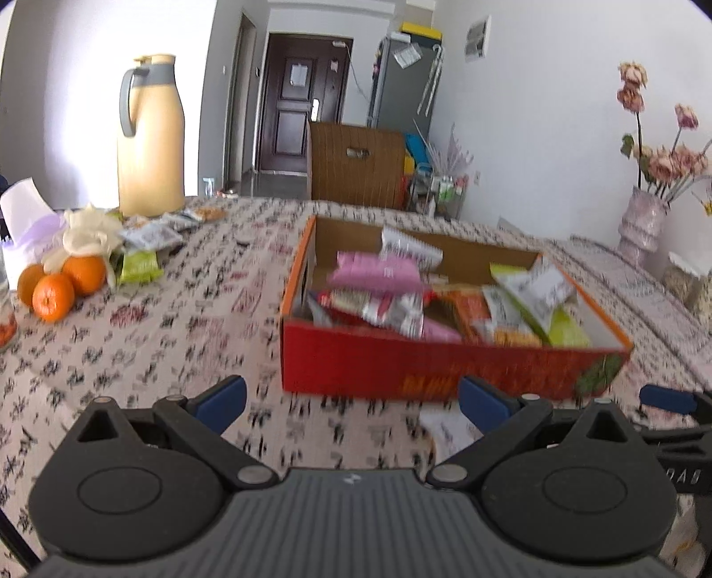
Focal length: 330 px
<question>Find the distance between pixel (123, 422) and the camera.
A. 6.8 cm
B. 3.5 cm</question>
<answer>A</answer>
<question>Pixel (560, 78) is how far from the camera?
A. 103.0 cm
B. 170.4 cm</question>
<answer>A</answer>
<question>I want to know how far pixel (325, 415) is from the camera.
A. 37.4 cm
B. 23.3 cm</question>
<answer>B</answer>
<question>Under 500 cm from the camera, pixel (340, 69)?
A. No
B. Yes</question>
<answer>B</answer>
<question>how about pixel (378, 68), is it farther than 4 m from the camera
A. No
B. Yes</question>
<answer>A</answer>
